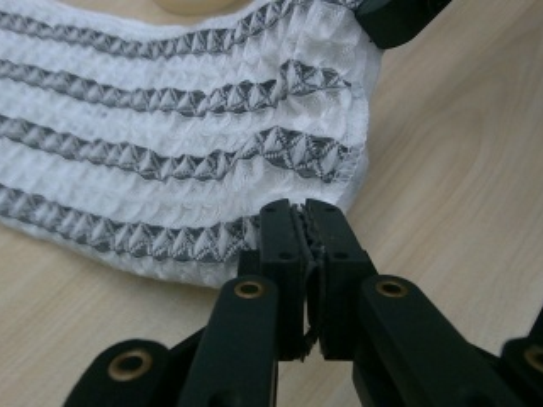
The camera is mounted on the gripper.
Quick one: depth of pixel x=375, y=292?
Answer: 6.8 cm
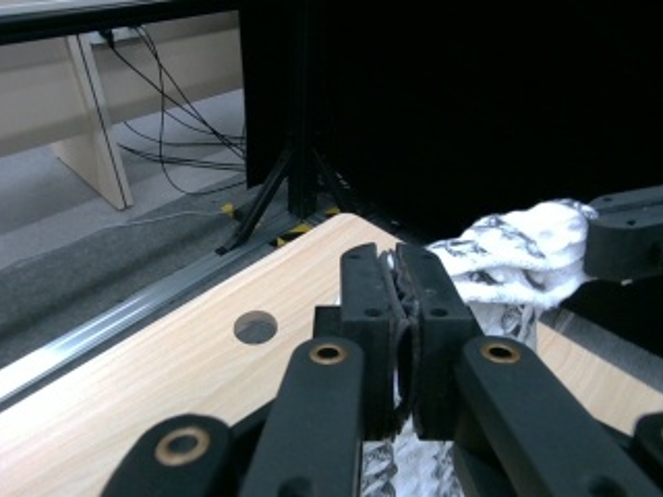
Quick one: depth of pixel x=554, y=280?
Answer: 15.3 cm
